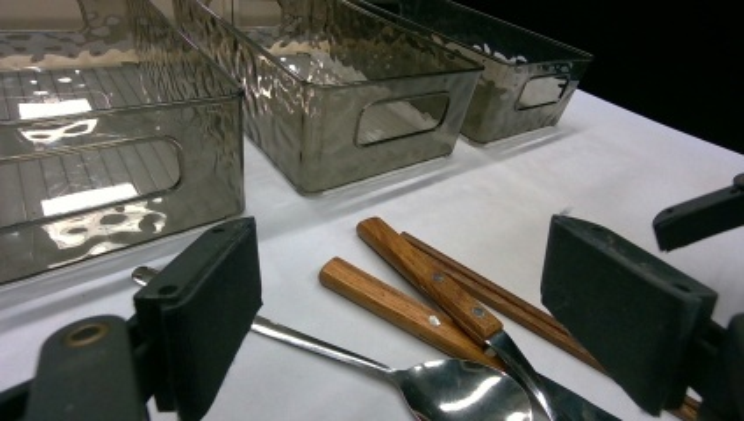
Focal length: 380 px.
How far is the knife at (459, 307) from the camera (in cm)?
19.1
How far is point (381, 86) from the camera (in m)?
0.230
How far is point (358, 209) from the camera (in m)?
0.252
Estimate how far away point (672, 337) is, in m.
0.065
